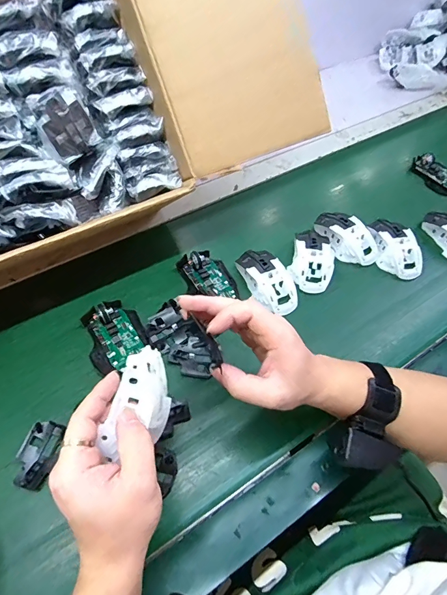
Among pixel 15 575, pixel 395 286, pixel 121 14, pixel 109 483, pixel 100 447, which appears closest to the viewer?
pixel 109 483

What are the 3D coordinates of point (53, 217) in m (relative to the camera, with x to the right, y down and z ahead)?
(-0.193, -0.091, 0.417)

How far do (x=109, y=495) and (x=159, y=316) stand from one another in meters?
0.260

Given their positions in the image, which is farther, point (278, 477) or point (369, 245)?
point (369, 245)

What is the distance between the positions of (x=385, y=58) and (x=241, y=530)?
110.5cm

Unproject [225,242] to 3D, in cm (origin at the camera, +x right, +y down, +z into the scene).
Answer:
(0.6, -15.2, 100.9)

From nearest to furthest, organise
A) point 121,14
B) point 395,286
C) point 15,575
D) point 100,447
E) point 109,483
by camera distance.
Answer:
point 109,483
point 100,447
point 15,575
point 121,14
point 395,286

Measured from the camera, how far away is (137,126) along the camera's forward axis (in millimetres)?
456

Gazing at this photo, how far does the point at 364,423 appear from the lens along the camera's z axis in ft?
1.195

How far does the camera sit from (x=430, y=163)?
26.90 inches

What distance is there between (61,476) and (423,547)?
424 millimetres

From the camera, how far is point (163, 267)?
0.569 m

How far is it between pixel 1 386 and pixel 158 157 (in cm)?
34.7

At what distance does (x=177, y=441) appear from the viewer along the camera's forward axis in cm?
40.8

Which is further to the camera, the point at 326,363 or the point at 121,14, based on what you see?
the point at 121,14

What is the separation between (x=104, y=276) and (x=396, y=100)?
2.646 ft

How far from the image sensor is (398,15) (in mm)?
1022

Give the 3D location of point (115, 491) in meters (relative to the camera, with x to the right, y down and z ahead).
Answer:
(-0.075, 0.136, 0.255)

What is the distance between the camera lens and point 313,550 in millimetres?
451

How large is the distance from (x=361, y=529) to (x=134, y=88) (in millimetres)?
622

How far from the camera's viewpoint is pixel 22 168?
417 millimetres

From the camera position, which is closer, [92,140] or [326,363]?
[326,363]

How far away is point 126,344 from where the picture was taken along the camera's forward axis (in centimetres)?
46.8
